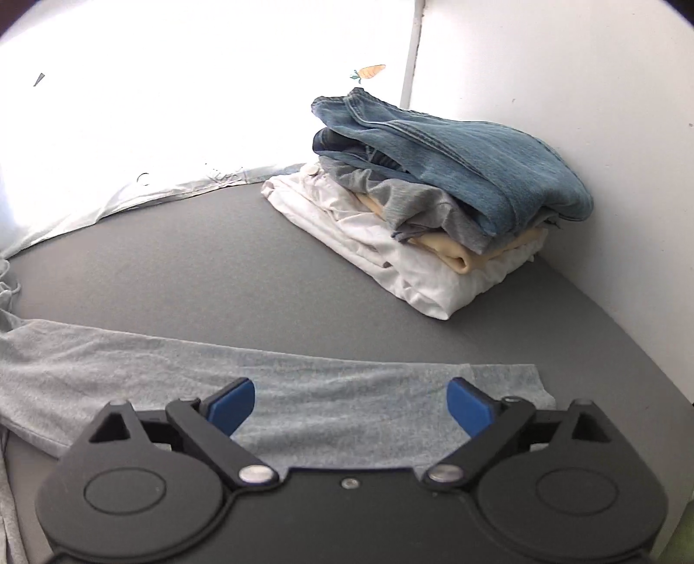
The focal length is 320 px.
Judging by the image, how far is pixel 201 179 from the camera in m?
0.483

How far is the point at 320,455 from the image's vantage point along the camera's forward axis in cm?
19.8

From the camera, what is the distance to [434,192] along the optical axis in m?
0.261

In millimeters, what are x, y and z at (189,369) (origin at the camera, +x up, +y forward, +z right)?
(-55, 235, -134)

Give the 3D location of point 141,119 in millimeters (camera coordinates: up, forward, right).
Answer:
(291, 370, -338)

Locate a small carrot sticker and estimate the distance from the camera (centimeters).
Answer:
[369,72], 48.6 centimeters

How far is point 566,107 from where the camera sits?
0.302 meters

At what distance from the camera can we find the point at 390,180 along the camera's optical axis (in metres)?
0.296

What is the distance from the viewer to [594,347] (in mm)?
295

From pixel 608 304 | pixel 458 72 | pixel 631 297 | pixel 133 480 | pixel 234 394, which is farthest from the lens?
pixel 458 72

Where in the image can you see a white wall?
(564,87)

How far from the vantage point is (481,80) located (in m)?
0.405

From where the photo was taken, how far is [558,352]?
0.287 m

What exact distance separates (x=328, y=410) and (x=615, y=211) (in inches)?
15.89

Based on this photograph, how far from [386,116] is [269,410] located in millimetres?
359

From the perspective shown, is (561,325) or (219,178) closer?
(561,325)

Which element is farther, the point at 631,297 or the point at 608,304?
the point at 608,304

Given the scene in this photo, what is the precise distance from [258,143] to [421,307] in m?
0.423

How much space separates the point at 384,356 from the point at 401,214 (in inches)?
4.91
